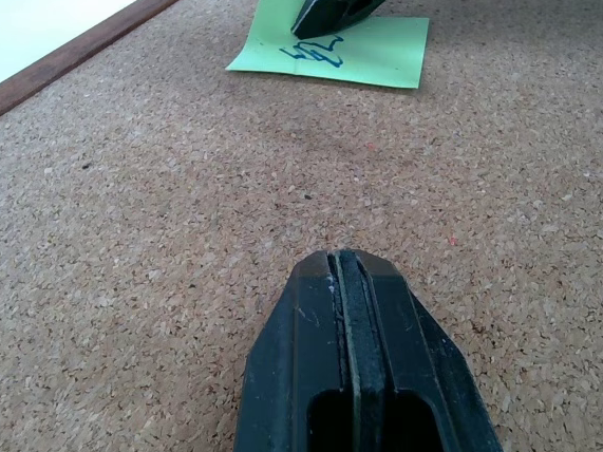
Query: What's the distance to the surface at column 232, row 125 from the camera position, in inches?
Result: It's roughly 5.9 inches from the lens.
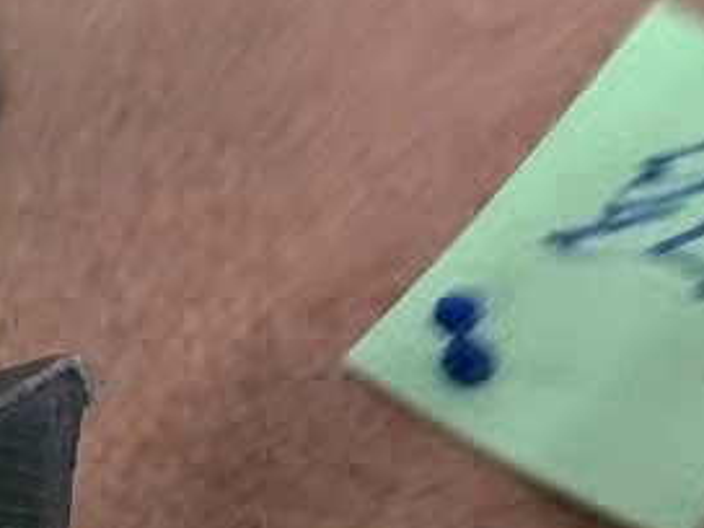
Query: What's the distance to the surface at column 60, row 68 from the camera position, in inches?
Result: It's roughly 7.8 inches from the lens.
